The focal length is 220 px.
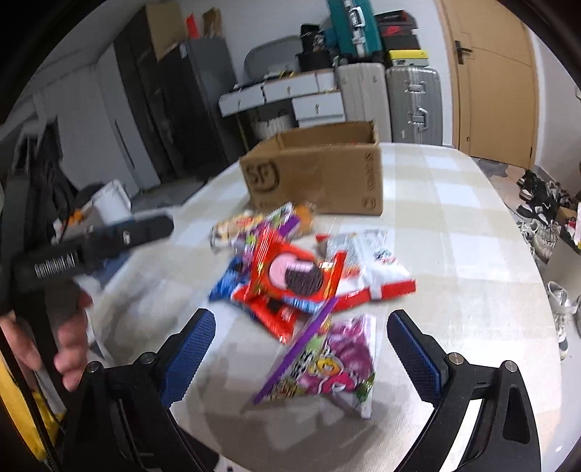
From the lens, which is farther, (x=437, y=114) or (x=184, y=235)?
(x=437, y=114)

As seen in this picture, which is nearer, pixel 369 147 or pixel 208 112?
pixel 369 147

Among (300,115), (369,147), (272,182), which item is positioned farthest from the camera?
(300,115)

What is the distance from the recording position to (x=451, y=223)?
272mm

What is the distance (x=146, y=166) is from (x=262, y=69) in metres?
2.091

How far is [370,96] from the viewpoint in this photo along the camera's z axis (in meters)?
1.191

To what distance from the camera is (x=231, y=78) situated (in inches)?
65.05

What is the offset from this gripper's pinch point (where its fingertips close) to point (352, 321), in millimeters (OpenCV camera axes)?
(44, 27, 61)

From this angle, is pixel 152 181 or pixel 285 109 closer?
pixel 285 109

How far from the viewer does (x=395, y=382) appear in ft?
0.494

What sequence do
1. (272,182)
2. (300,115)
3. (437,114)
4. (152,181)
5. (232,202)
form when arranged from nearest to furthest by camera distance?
(272,182), (232,202), (437,114), (300,115), (152,181)

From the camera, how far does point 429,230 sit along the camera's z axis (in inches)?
10.72

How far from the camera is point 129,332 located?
0.786 feet

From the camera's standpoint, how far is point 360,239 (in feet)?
0.753

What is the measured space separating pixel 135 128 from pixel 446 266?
341.7 cm

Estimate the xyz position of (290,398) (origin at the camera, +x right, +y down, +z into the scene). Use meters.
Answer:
(-0.009, 0.125, 0.160)

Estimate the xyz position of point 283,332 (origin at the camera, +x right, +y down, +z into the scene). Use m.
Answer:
(-0.017, 0.077, 0.201)

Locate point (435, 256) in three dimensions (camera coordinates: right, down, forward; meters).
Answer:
(0.163, 0.006, 0.237)

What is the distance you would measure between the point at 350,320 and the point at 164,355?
0.161 meters

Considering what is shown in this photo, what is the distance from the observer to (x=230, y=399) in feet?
0.541

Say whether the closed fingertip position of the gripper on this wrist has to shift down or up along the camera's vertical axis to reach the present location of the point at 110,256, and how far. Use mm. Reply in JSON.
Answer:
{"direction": "up", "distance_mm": 33}

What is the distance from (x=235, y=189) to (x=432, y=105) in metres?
1.401

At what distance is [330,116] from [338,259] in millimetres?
1588

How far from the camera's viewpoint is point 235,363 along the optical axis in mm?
192

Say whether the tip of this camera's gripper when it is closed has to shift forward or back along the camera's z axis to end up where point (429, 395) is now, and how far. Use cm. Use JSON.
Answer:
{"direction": "back", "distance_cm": 7.0}

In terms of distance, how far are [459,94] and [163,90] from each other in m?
2.855

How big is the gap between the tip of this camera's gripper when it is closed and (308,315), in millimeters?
78
